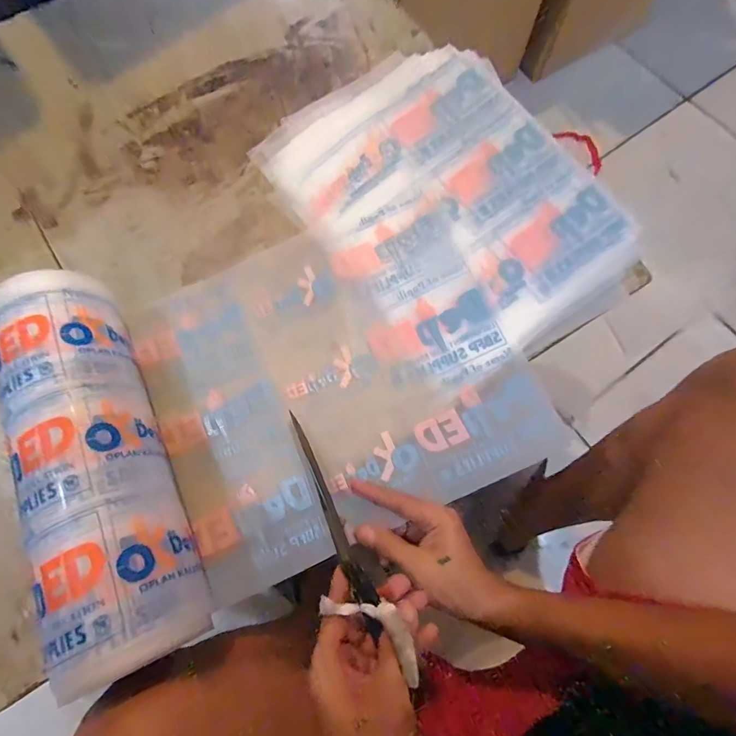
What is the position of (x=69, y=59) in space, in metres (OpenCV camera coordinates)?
(-0.392, -0.404, 0.552)

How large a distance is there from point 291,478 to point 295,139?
16.30 inches

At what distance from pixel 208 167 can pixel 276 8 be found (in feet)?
0.85

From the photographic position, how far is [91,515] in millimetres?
292

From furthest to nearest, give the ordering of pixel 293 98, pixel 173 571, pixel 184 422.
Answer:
pixel 293 98
pixel 184 422
pixel 173 571

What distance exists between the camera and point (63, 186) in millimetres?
510

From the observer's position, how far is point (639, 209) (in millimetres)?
1071

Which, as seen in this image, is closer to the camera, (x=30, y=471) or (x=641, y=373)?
(x=30, y=471)

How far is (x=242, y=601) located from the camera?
13.05 inches

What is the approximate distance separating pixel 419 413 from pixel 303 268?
205 mm

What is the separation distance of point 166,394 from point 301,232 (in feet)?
0.77

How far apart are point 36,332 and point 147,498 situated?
0.17 metres

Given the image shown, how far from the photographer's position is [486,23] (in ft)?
3.20

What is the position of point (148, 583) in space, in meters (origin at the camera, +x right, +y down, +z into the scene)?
(-0.157, 0.154, 0.286)

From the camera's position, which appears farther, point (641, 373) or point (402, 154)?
point (641, 373)

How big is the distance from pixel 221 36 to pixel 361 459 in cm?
59.7

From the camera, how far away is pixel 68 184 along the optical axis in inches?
20.14

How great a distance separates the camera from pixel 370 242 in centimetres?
46.1

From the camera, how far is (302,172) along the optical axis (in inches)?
19.97

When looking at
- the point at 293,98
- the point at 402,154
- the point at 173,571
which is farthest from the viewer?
the point at 293,98

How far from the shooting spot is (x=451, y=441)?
0.40 m

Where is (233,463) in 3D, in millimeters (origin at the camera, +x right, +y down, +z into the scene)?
(-129, 93, 392)

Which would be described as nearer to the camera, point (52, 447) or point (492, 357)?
point (52, 447)
